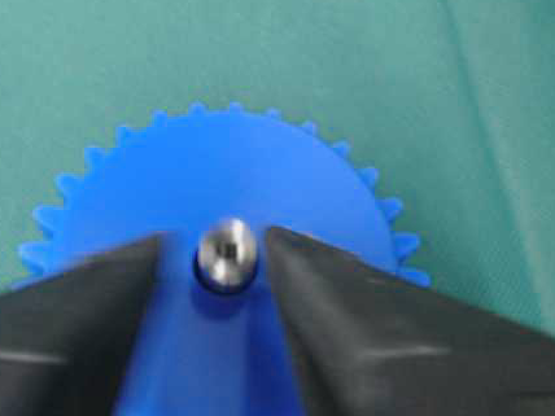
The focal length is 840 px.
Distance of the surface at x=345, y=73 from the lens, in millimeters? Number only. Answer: 248
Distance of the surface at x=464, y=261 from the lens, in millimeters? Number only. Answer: 230
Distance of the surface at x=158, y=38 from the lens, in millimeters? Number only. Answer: 248
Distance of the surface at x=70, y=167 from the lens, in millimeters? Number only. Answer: 232
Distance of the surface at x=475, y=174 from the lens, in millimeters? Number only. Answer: 239
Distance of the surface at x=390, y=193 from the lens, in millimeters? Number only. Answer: 235
